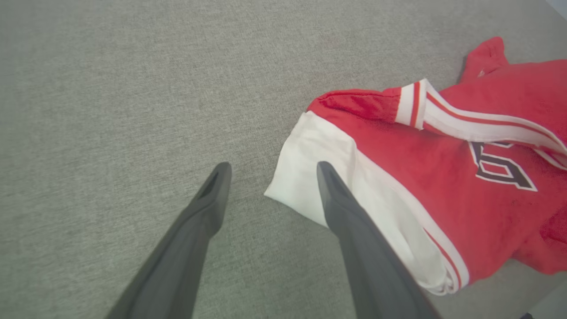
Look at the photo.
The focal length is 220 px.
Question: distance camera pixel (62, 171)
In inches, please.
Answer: ~5.4 in

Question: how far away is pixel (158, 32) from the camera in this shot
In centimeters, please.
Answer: ~19.4 cm

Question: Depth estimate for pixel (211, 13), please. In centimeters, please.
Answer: ~21.1 cm

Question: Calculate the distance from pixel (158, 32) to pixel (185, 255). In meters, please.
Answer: ~0.211 m

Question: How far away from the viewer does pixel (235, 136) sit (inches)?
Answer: ~6.3 in

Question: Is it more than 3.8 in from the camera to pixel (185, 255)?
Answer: No

